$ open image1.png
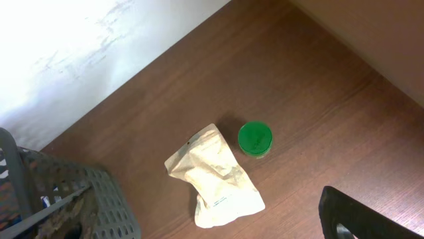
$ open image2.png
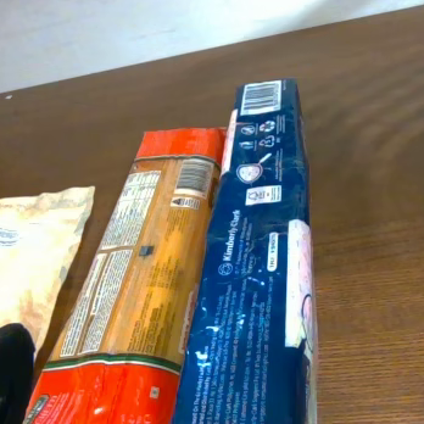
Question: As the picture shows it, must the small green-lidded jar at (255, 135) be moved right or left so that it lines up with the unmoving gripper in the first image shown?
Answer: left

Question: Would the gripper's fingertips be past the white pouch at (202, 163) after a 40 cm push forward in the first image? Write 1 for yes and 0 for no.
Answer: 1

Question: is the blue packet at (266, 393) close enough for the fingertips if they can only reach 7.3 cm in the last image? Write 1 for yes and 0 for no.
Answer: 1

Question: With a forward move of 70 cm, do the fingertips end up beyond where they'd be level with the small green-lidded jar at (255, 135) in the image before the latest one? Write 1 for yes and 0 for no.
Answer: 1

